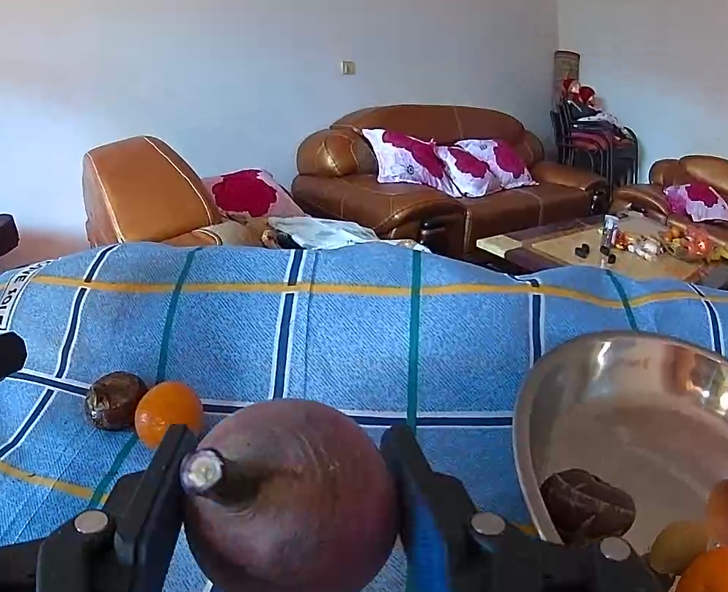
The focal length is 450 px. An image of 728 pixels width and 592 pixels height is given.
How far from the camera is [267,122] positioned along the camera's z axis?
2408mm

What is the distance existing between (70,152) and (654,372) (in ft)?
7.883

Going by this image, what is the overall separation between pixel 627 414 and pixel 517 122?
3577 millimetres

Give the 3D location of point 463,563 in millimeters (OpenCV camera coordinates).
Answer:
(19, 46, 68)

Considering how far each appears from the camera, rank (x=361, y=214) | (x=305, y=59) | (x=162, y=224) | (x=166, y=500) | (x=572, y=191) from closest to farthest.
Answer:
1. (x=166, y=500)
2. (x=162, y=224)
3. (x=361, y=214)
4. (x=305, y=59)
5. (x=572, y=191)

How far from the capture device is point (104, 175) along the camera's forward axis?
42.78 inches

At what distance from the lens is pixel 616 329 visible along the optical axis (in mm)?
267

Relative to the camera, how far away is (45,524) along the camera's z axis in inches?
6.12

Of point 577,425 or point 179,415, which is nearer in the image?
point 179,415

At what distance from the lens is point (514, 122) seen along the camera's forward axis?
327.8 centimetres

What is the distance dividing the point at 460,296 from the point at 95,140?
2271mm

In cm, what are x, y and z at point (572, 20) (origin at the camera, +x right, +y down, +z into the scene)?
(217.4, -267.0, 348.8)

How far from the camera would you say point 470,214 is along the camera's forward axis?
85.58 inches

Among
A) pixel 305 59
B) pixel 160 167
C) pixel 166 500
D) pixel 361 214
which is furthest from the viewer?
pixel 305 59

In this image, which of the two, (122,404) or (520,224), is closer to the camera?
(122,404)

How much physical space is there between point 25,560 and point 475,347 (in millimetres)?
244

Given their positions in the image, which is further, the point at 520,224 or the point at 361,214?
the point at 520,224

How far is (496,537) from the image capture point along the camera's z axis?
2.79 inches

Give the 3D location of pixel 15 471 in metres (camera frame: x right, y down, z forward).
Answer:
(-0.190, 0.098, 0.181)

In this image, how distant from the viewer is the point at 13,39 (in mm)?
1433

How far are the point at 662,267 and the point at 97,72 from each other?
2.638 meters

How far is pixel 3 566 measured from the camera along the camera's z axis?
0.049 metres

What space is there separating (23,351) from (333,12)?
2.851 metres
